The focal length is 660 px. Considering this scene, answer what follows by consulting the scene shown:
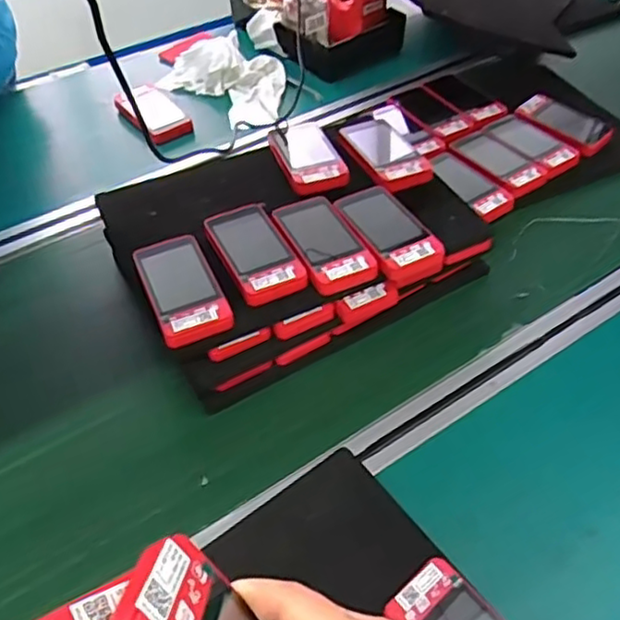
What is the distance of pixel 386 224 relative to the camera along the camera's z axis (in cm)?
64.7

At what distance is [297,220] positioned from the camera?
0.845 metres

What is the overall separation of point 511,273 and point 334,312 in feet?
0.749

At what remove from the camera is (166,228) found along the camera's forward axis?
68.9 centimetres

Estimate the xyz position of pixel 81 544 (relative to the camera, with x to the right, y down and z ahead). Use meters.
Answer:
(-0.184, 0.189, 0.528)

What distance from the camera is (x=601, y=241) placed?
2.416 ft

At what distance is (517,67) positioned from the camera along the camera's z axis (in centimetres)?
89.8

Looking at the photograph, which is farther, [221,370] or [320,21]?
[320,21]

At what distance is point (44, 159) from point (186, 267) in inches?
16.77

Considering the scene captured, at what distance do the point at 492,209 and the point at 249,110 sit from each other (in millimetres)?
370

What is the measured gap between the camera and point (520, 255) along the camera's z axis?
2.392ft

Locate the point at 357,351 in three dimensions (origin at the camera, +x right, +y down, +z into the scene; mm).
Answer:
(47, 42, 661)

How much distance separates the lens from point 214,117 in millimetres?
932

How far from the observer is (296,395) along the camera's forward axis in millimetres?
630

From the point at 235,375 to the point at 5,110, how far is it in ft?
1.830

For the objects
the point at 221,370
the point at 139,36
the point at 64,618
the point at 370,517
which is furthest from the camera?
the point at 139,36

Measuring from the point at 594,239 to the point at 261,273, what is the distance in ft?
1.282

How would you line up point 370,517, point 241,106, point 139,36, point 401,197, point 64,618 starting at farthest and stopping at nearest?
point 139,36 → point 241,106 → point 401,197 → point 370,517 → point 64,618

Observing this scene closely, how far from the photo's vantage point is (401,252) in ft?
2.027

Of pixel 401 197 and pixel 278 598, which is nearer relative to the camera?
pixel 278 598

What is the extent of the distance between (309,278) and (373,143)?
209mm

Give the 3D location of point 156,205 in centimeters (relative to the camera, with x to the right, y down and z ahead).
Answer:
(-16.1, -11.0, 69.0)

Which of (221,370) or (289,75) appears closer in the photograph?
(221,370)
